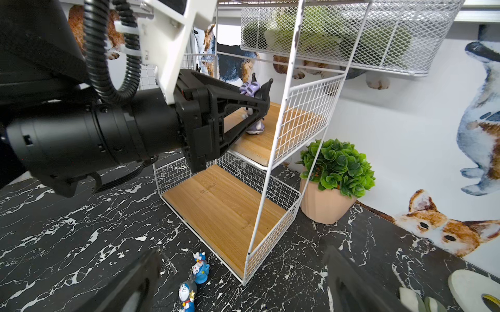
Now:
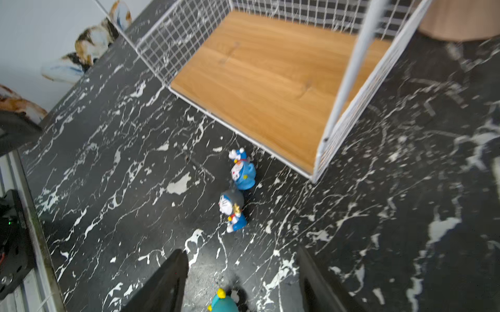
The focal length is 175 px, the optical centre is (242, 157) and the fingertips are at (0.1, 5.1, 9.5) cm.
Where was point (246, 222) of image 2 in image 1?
[194, 310]
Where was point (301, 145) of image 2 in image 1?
[239, 258]
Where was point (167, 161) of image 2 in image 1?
[141, 250]
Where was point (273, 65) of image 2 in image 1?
[232, 204]
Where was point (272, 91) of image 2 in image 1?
[229, 219]
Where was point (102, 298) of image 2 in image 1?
out of view
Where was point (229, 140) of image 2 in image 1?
[195, 245]
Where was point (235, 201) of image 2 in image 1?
[192, 289]
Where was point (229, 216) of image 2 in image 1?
[184, 302]
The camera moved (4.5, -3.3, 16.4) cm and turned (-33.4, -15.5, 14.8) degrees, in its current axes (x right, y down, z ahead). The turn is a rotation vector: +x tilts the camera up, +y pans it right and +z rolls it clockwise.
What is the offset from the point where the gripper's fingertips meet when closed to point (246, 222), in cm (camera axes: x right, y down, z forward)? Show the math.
Same point in image 1: (194, 310)
Lens distortion: small, but non-square pixels can throw off triangulation
Estimated depth: about 20.0 cm
Right of the camera: about 0.4 cm
Down from the camera: about 6.9 cm
Offset = (right, down, depth) - fingertips = (0.4, 6.9, 20.0) - (0.1, 5.1, 9.5) = (0.3, 1.8, 10.5) cm
Between the fingers? no
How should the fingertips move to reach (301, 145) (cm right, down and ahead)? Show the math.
Same point in image 1: (239, 258)
Lens distortion: small
Corrected for the turn = (239, 258) rotated by (33.4, 15.5, -14.8) degrees = (297, 140)
Disparity in y = 140 - 145 = -5 px, too small to triangulate
Estimated depth: about 20.8 cm
Right of the camera = (x - centre x) * depth / focal length = (301 - 242) * 20.8 / 175 = 7.0 cm
Down from the camera = (y - centre y) * depth / focal length = (145 - 157) * 20.8 / 175 = -1.4 cm
Offset = (right, down, depth) - fingertips = (7.0, -1.4, 20.8) - (0.1, 5.1, 9.5) = (6.9, -6.5, 11.3) cm
Between the fingers? no
